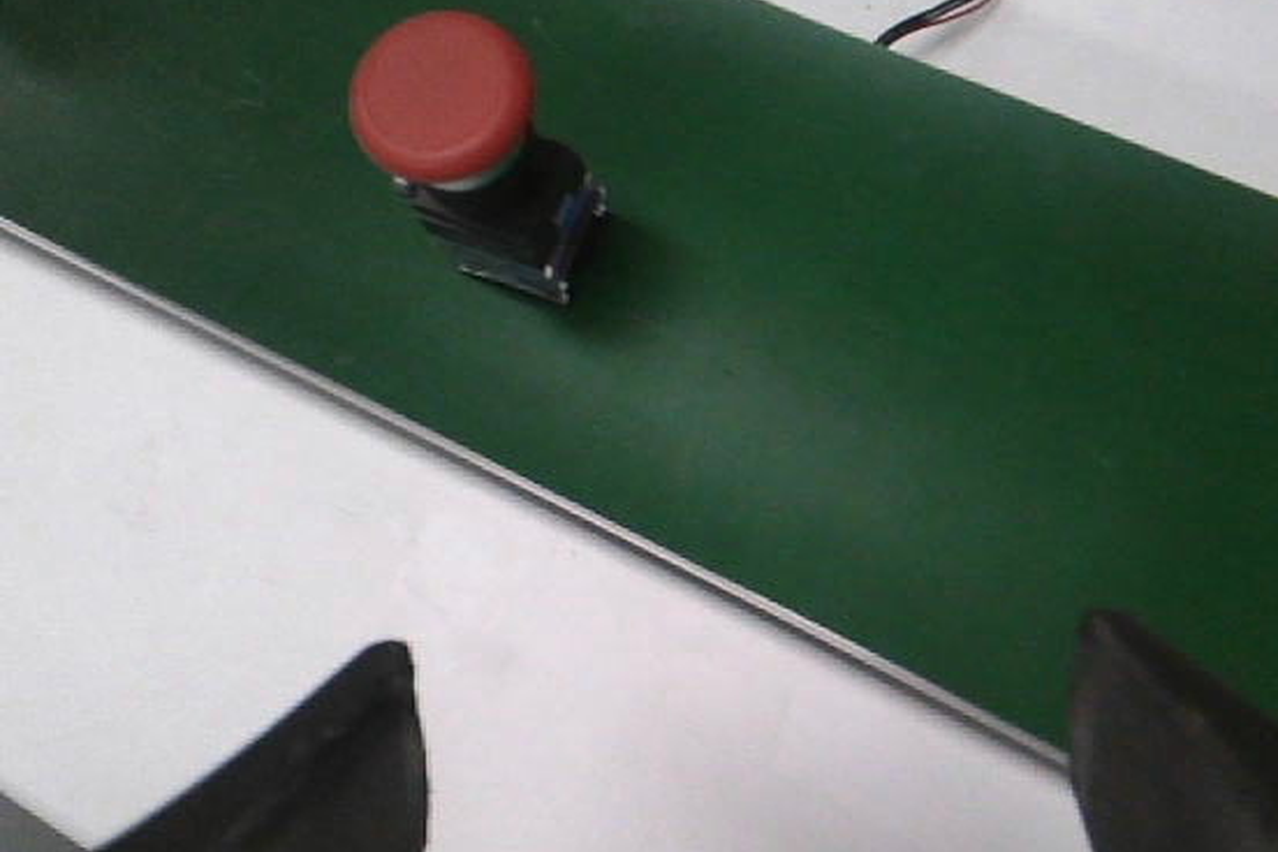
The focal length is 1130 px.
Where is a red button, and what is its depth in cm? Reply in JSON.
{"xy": [445, 82], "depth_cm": 21.4}
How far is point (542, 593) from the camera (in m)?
0.345
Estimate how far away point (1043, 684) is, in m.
0.259
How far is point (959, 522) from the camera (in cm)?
27.1
